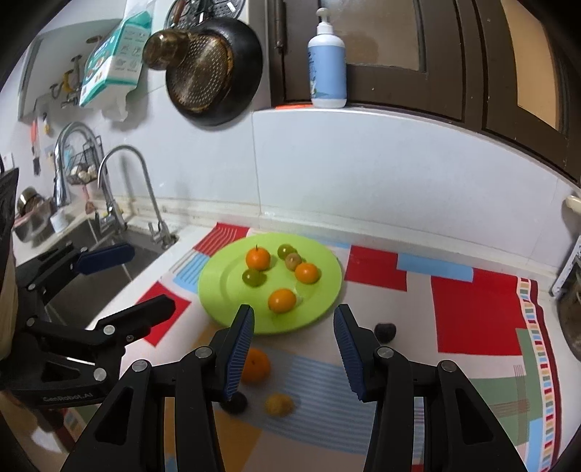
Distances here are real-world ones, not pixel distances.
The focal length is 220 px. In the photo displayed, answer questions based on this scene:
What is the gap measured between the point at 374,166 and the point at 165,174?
0.493 m

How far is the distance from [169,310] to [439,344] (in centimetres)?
30.9

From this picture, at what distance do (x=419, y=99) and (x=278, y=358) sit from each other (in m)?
0.457

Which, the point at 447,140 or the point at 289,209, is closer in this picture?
the point at 447,140

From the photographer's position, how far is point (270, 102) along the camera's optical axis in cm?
37.2

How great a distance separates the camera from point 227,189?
1.477 feet

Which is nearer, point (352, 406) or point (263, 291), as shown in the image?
point (352, 406)

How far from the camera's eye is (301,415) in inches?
7.25

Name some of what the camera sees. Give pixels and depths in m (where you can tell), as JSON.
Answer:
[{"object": "small yellow fruit", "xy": [279, 404], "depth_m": 0.177}, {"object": "lime green plate", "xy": [218, 291], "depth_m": 0.321}, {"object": "pump bottle", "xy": [327, 65], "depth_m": 0.254}, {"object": "dark fruit", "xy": [235, 403], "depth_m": 0.177}, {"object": "curved tap", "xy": [149, 188], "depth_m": 0.396}, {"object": "sink", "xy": [100, 290]}]

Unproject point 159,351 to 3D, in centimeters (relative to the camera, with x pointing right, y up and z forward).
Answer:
(-18.0, -13.7, 24.0)

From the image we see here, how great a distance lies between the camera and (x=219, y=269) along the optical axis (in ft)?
1.173

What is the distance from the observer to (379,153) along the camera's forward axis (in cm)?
30.6

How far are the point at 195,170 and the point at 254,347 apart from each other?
0.397 metres

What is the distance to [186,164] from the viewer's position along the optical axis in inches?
17.66

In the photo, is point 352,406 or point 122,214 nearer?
point 352,406

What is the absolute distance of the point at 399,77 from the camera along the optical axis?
268mm

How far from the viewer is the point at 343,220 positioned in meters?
0.396

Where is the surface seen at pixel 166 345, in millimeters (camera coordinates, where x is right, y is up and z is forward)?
(-173, -130, 249)
